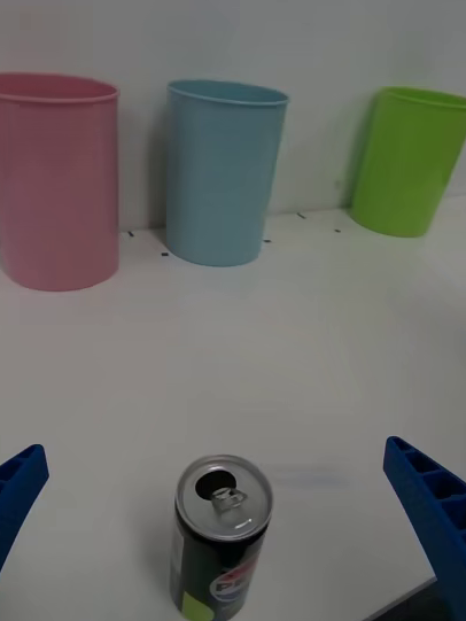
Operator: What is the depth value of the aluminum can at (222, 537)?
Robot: 218 mm.
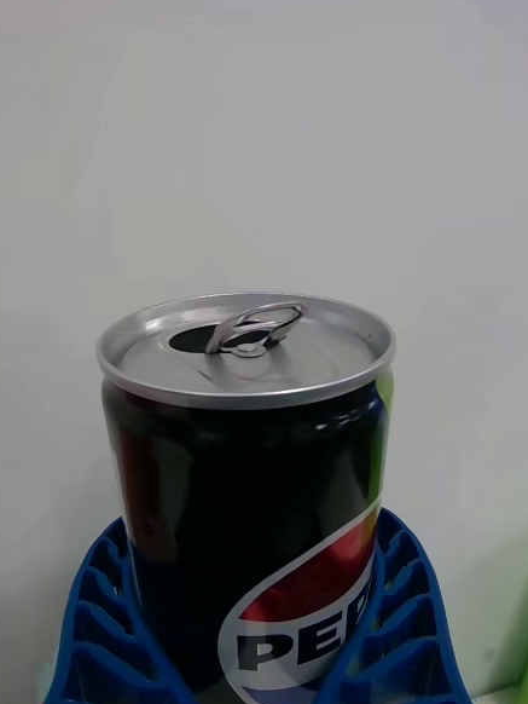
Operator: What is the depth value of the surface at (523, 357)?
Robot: 321 mm.
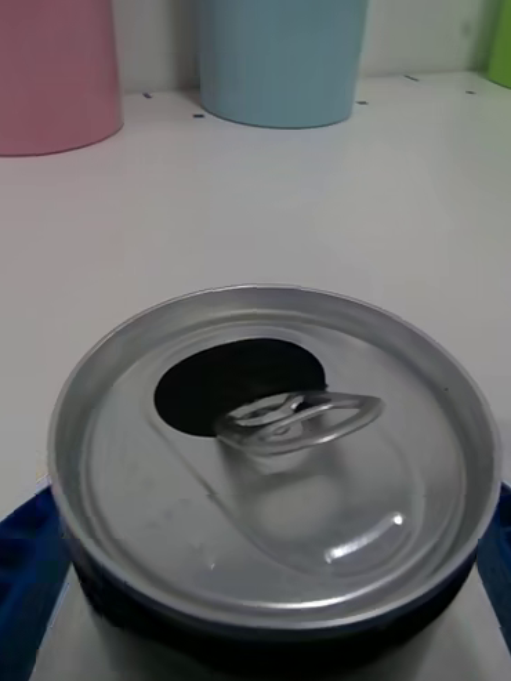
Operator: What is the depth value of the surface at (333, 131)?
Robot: 476 mm.
